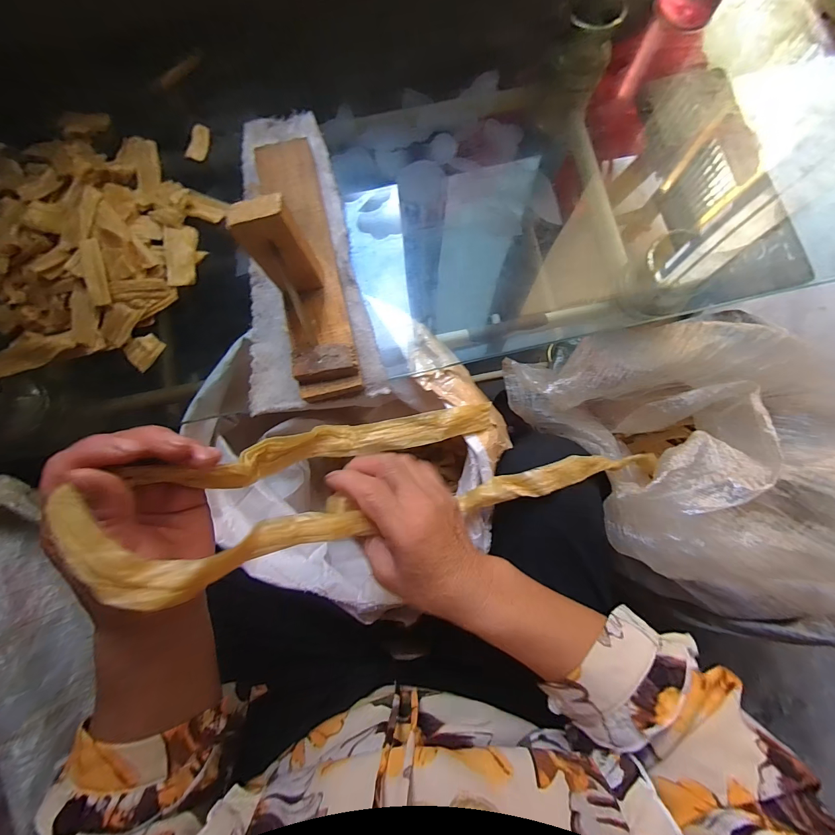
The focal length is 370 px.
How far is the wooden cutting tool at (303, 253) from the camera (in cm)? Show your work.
Edges: (260, 146), (317, 402)
True size across the view ≈ 23.1 cm
Size in the image = √((317 − 260)² + (402 − 146)²) = 262 px
Depth = focal length × true size / size in the image = 370 × 23.1 / 262 = 32.6 cm
